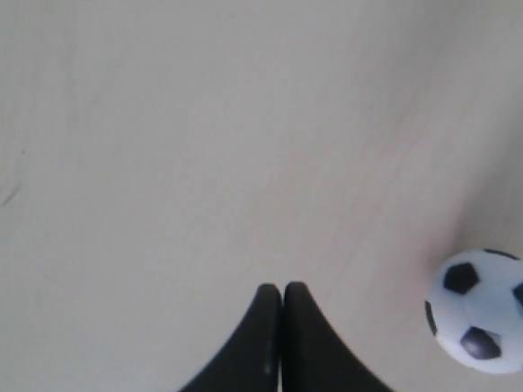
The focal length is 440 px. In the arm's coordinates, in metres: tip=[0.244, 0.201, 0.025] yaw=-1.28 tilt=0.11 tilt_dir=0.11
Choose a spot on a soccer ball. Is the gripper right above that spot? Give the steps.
Soccer ball: at (490, 312)
Going straight down, the gripper lands at: (282, 274)
Gap right in the picture ≈ 0.054 m
Gap up in the picture ≈ 0.004 m
Picture right, in the arm's axes = (cos(yaw), sin(yaw)) = (cos(-1.28), sin(-1.28)) = (0.287, -0.958)
Picture up, in the arm's axes = (-sin(yaw), cos(yaw)) = (0.958, 0.287)
Move = gap right × picture right + gap up × picture up = 0.054 × (0.287, -0.958) + 0.004 × (0.958, 0.287) = (0.019, -0.051) m
New position = tip + move = (0.244, 0.201) + (0.019, -0.051) = (0.263, 0.150) m
Length of the move = √(0.019² + (-0.051)²) = 0.054 m
Lined up (within 0.02 m)? 0.054 ≥ 0.02, so no
